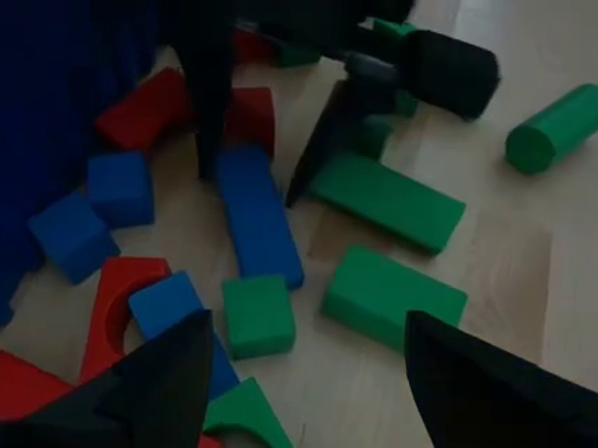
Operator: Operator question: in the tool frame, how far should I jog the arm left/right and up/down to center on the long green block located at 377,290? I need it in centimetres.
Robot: It's 3.8 cm to the right and 3.1 cm down.
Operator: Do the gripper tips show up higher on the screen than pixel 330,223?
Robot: No.
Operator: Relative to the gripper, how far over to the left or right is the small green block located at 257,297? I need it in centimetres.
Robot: Maybe 1.7 cm to the left.
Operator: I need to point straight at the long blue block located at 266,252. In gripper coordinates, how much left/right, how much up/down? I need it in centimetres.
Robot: The sideways and vertical offset from the gripper's axis to the long blue block located at 266,252 is 1.3 cm to the left and 2.2 cm down.
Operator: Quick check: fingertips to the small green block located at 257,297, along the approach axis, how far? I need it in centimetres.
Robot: Around 8.9 cm to go.
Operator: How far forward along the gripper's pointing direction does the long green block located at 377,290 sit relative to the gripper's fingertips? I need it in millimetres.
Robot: Estimated 93 mm.
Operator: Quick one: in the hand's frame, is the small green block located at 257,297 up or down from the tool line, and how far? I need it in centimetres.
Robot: Shift 3.3 cm down.
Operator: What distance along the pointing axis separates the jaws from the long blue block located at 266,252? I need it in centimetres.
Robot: Estimated 12.1 cm.
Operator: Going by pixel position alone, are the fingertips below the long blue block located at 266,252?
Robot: Yes.
